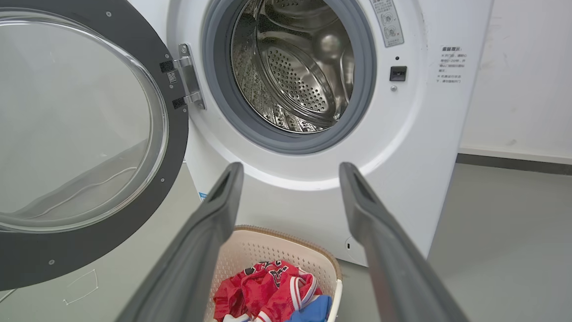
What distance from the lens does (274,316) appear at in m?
0.450

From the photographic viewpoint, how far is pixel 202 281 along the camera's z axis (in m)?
0.070

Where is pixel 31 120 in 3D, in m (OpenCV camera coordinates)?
(-0.402, -0.063, 0.370)

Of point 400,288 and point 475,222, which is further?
point 475,222

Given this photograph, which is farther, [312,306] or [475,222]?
[475,222]

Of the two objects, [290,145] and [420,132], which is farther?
[290,145]

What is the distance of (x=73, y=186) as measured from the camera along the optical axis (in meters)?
0.427

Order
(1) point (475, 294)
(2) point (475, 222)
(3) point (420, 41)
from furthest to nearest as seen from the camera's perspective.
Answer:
(2) point (475, 222) → (1) point (475, 294) → (3) point (420, 41)

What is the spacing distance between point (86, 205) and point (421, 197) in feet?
1.993

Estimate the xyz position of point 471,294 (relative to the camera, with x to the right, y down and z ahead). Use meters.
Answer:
(0.423, 0.304, 0.544)

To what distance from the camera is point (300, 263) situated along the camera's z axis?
1.839ft

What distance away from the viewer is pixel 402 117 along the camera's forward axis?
39.0cm

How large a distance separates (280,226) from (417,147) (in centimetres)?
40.0

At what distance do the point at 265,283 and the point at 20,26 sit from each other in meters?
0.596

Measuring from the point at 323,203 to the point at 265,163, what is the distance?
0.532 ft

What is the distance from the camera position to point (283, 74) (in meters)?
0.849

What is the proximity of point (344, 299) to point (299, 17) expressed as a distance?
784mm

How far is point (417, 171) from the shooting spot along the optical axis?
412 millimetres

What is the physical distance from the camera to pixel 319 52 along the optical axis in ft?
2.504

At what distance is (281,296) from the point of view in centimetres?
46.3

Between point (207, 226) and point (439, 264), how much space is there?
71.8cm

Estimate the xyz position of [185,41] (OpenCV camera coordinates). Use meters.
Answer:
(-0.209, -0.247, 0.496)

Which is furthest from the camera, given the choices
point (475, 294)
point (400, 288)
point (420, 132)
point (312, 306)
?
point (475, 294)
